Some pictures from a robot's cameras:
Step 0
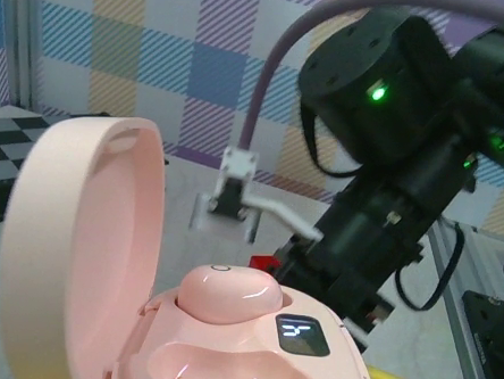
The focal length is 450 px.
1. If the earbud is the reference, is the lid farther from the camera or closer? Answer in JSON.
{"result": "closer"}
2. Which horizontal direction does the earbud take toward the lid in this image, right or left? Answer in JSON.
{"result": "left"}
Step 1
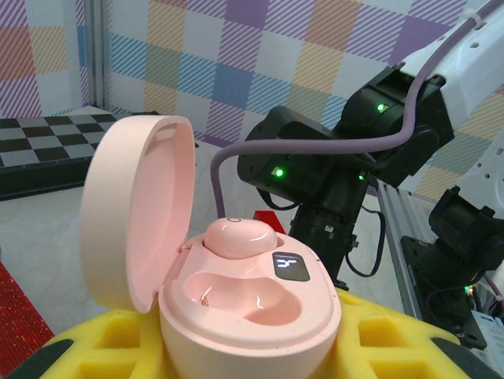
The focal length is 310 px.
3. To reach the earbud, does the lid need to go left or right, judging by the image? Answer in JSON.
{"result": "right"}
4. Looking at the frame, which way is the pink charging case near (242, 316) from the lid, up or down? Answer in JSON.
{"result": "down"}
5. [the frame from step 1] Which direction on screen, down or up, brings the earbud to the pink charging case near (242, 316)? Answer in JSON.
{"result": "down"}
